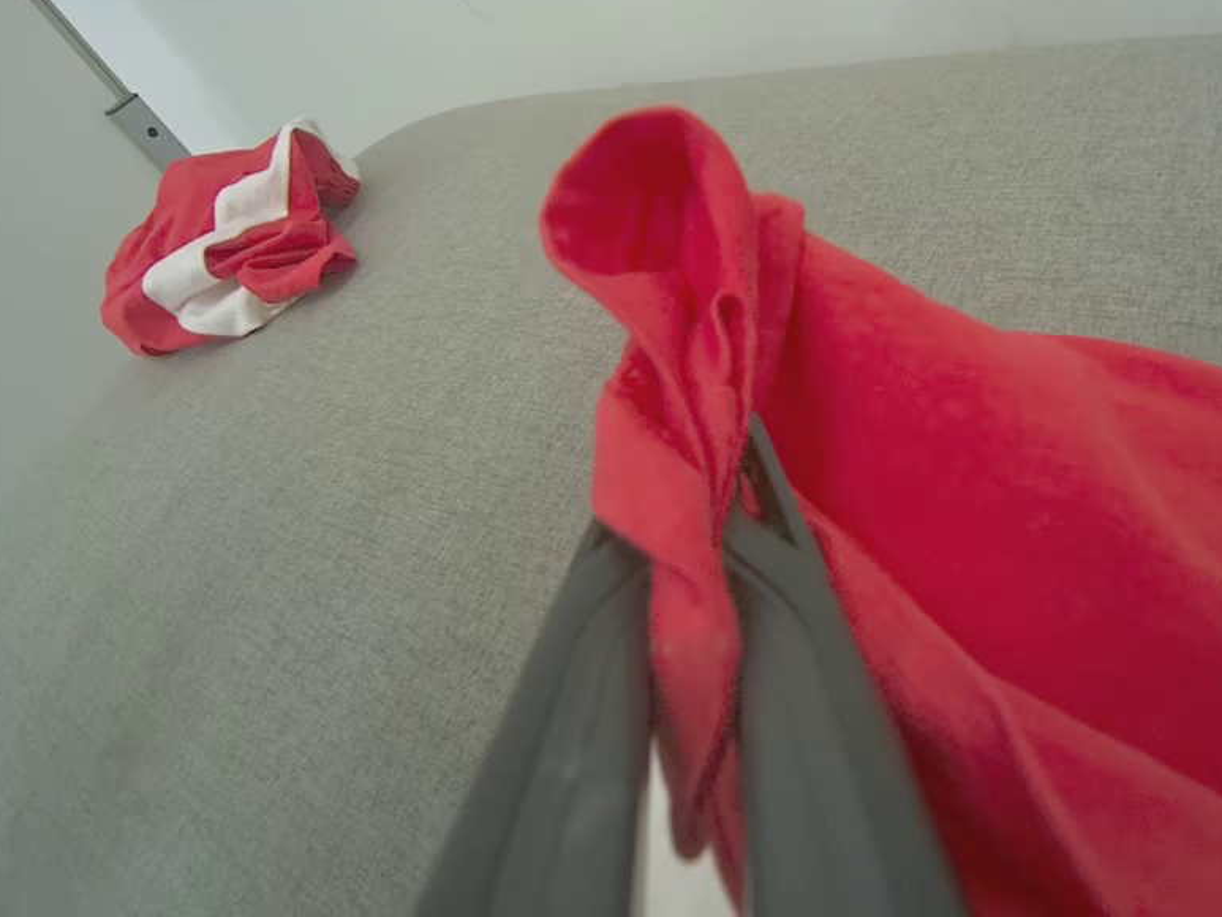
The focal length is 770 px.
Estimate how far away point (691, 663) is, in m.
0.07
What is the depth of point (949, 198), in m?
0.26
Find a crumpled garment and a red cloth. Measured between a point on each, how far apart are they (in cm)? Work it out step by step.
Crumpled garment: at (217, 247), depth ≈ 38.2 cm
Red cloth: at (1134, 571), depth ≈ 13.8 cm
Difference in the image plane ≈ 34.7 cm
Depth difference = 38.2 - 13.8 = 24.4 cm
Straight-line distance = √(difference in the image plane² + depth difference²) = √(34.7² + 24.4²) = 42.4 cm
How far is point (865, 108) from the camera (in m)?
0.33
